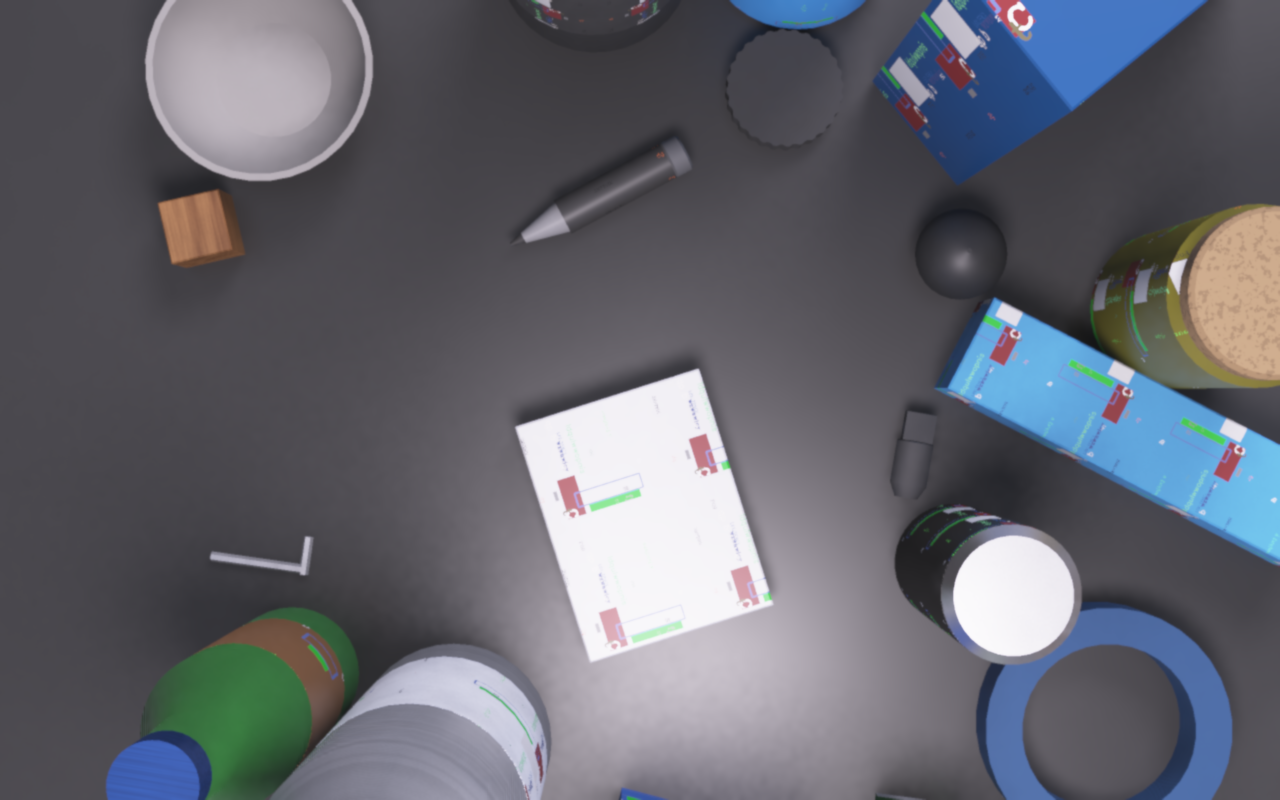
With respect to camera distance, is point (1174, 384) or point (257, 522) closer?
point (1174, 384)

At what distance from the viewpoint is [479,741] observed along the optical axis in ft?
2.073

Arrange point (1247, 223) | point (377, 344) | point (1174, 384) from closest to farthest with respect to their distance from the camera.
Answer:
point (1247, 223)
point (1174, 384)
point (377, 344)

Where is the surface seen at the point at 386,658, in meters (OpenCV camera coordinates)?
(-0.114, 0.116, 0.808)

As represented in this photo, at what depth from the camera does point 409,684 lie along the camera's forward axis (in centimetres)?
69.8

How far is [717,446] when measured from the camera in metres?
0.785

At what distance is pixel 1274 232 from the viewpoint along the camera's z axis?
66.6 centimetres

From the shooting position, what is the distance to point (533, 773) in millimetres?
693

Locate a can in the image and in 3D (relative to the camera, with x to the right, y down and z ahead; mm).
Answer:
[989, 582], at (131, 68, 674)

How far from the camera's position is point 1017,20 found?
1.941ft

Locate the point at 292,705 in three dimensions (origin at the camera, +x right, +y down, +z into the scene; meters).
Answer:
(-0.129, 0.114, 0.668)

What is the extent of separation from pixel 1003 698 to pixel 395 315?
1.042 feet

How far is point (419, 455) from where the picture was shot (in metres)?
0.808

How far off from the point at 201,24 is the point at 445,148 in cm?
11.9

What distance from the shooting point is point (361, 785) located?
559 millimetres

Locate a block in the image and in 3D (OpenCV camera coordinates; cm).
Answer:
(201, 228), at (-19.0, -7.4, 78.0)

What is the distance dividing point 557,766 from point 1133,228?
0.354m

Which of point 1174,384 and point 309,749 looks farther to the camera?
point 1174,384

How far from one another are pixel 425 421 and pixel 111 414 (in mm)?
141
